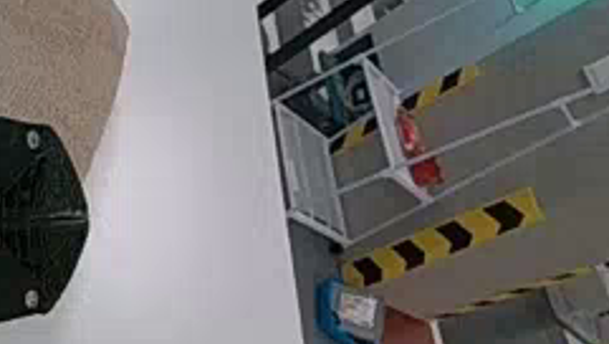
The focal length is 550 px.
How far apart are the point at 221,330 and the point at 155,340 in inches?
2.22

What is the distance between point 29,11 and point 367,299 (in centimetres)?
188.9

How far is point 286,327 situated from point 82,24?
0.802ft

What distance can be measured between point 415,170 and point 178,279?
1731 millimetres

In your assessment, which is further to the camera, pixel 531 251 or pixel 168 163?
pixel 531 251

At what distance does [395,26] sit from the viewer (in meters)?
2.692

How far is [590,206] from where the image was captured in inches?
78.00

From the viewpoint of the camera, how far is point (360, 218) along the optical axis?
231.1 centimetres

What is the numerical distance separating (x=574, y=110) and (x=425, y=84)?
0.646 m

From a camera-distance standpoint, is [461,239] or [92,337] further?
[461,239]

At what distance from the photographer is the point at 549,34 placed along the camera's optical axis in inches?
85.96

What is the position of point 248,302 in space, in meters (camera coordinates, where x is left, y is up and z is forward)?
(0.039, -0.090, 0.374)

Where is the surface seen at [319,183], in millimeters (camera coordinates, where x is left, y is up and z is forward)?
(-58, -51, 2291)

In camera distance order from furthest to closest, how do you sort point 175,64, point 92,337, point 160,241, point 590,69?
1. point 590,69
2. point 175,64
3. point 160,241
4. point 92,337

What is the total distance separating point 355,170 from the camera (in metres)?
2.455

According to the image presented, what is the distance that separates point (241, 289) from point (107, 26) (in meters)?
0.187

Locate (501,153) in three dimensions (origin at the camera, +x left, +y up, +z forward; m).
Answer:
(-0.721, 0.066, 2.075)

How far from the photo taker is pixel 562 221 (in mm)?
2054

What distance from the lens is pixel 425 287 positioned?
94.68 inches

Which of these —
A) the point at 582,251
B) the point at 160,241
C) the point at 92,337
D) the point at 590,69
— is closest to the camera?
the point at 92,337

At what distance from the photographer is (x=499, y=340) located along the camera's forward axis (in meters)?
3.841

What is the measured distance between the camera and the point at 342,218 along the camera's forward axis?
232.7 cm

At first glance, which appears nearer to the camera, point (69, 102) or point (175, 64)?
point (69, 102)
